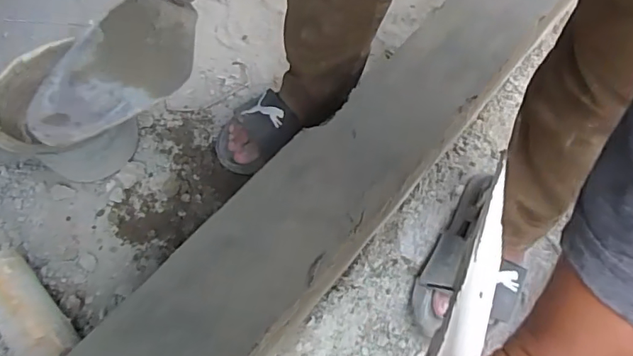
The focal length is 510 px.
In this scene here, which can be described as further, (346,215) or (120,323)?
(346,215)

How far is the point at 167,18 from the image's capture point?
0.37 metres

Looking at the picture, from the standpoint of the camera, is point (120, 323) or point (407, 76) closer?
point (120, 323)

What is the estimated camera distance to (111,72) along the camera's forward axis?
1.178 ft

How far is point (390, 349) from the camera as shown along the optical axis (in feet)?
2.46

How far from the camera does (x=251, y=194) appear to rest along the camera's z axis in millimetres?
607

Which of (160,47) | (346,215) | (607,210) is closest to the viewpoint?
(607,210)

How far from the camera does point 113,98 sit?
371 millimetres

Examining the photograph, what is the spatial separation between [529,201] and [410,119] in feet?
0.60

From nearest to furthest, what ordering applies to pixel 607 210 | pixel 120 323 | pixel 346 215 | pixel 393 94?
pixel 607 210
pixel 120 323
pixel 346 215
pixel 393 94

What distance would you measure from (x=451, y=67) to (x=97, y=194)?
60.8cm

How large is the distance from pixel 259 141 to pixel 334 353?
1.151ft

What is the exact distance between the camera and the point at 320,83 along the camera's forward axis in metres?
0.83

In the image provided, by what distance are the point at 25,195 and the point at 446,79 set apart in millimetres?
702

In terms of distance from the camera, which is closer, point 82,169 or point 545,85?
point 545,85

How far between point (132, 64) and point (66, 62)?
0.05m

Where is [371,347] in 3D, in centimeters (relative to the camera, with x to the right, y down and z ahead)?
(7.4, 23.3, 75.1)

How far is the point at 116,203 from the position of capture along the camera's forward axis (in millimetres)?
840

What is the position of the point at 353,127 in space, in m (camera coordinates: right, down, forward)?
(0.046, -0.067, 0.663)

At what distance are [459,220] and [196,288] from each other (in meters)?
0.44

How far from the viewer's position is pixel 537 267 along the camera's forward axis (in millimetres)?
833

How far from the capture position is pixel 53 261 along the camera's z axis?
0.77 metres

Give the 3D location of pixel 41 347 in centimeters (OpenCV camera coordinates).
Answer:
(-33.6, 20.6, 61.7)
